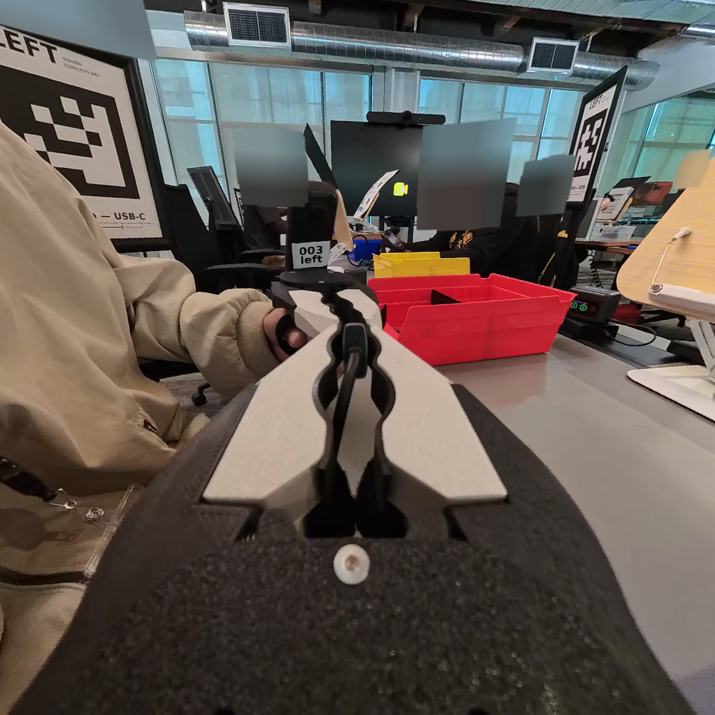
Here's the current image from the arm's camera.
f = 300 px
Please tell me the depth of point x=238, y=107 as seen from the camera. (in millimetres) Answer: 4274 mm
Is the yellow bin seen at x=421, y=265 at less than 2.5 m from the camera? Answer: yep
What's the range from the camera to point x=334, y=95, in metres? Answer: 4.37 m
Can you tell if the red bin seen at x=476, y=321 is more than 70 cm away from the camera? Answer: nope
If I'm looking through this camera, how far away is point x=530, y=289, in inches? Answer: 22 in
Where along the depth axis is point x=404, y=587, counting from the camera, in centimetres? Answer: 5 cm
